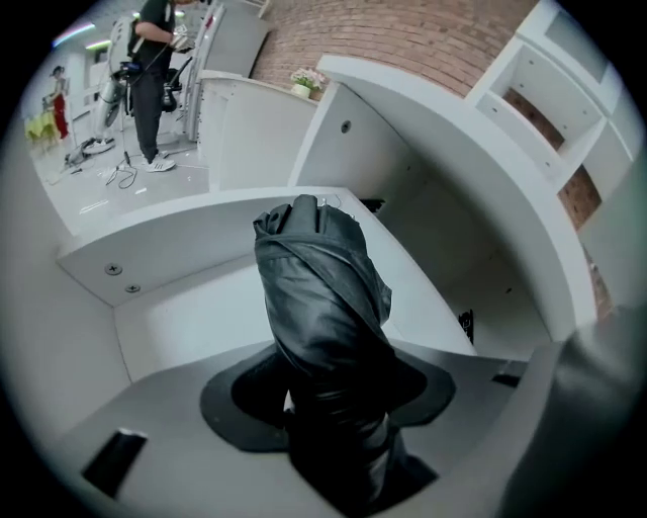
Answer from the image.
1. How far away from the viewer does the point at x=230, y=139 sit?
46.7 centimeters
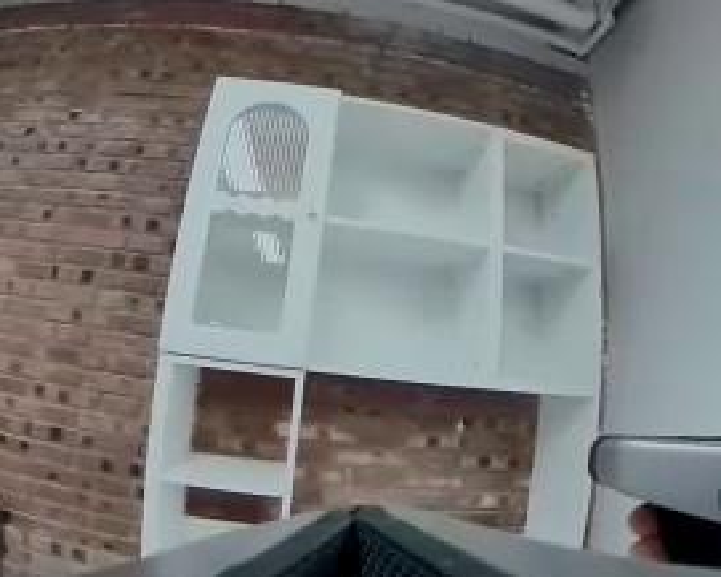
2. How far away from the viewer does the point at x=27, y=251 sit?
99.4 centimeters
